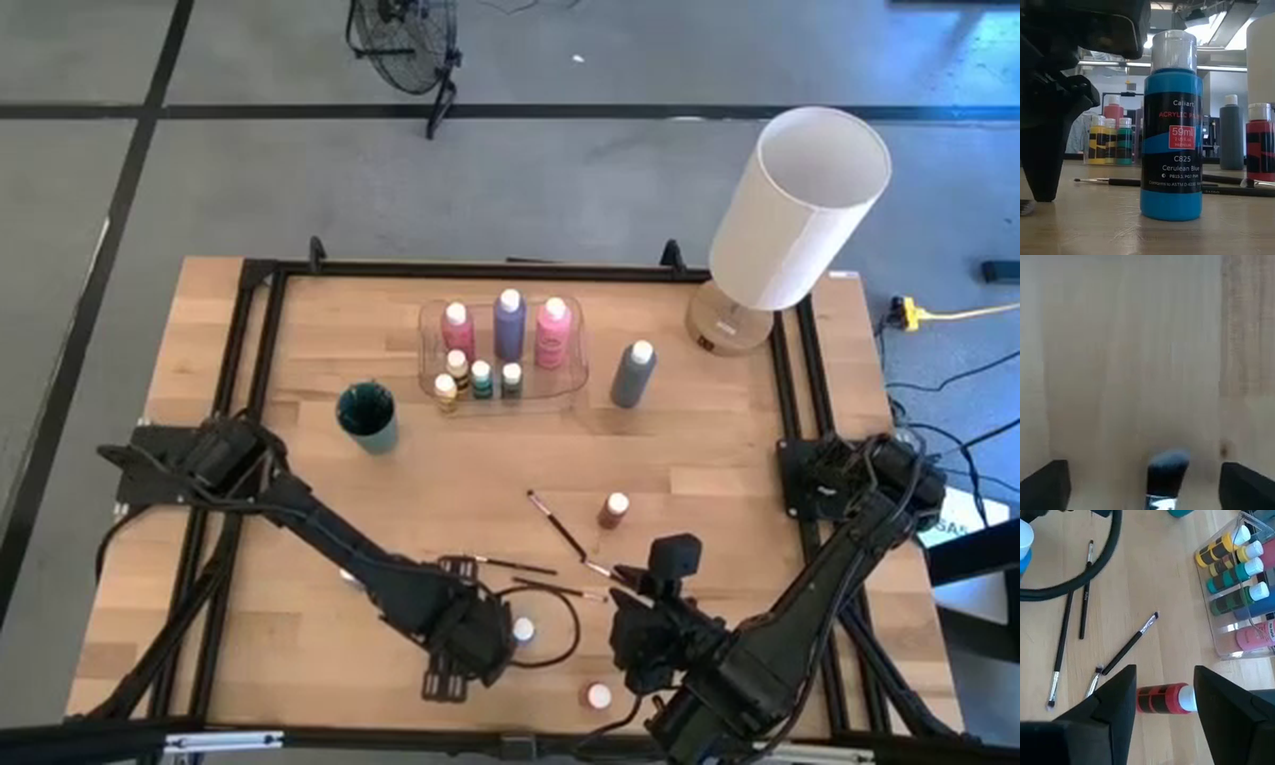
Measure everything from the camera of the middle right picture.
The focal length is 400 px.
how far away is point (1067,291) from the camera in this shot
[centimeters] Return JSON.
=> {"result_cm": 9}
How far is point (1092,290) to point (1166,340) in centimeters? Return JSON.
=> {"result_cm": 2}
What is the distance between the camera and the thin paintbrush at (1162,486) in centimeters? Return JSON.
=> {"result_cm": 10}
What's the depth of point (1166,296) in this frame in centimeters? Return JSON.
=> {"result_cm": 9}
Give me the range from the camera to point (1271,370). [centimeters] Return JSON.
=> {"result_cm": 10}
Depth to point (1166,340), please. [centimeters] Return JSON.
=> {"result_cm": 9}
